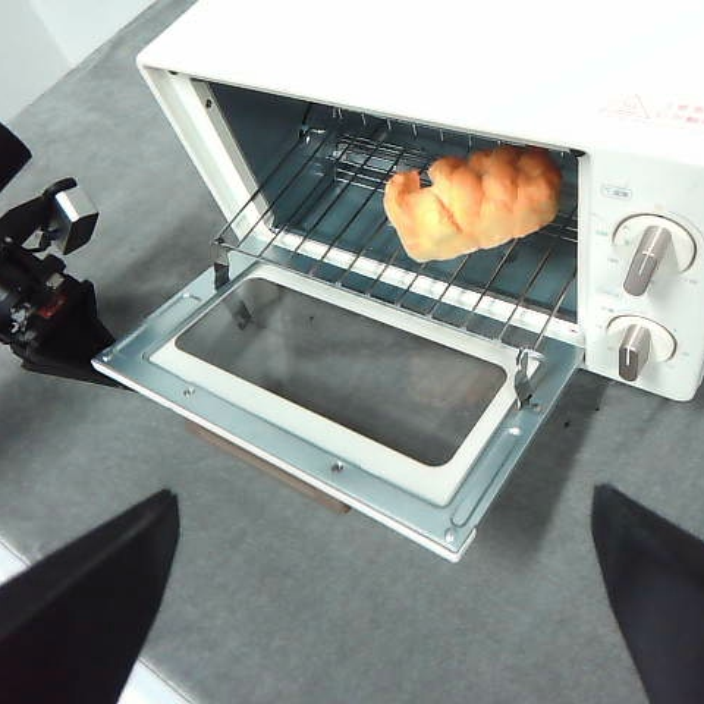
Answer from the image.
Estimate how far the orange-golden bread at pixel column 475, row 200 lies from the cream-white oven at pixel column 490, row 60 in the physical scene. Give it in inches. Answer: ~3 in
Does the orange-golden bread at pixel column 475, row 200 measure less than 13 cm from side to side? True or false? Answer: true
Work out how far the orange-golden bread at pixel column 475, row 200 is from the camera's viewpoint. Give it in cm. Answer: Maybe 39 cm.
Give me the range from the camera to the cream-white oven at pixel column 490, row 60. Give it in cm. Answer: That's 33 cm.
